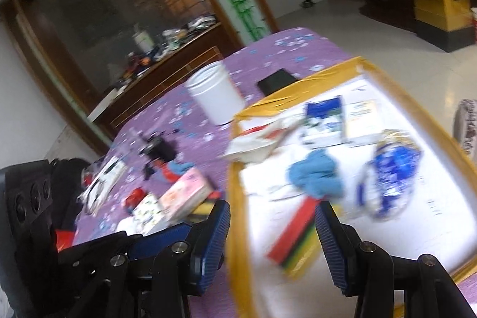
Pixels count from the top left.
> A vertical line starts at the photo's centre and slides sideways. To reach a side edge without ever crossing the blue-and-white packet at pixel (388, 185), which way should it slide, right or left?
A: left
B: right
A
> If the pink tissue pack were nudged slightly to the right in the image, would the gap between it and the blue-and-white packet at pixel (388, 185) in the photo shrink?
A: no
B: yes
B
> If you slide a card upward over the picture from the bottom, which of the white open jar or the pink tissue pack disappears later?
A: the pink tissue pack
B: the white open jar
B
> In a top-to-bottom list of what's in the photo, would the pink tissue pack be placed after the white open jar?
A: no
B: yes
B
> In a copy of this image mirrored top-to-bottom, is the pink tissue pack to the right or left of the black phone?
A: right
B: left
B
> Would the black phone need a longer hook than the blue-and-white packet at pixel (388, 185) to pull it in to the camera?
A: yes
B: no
A
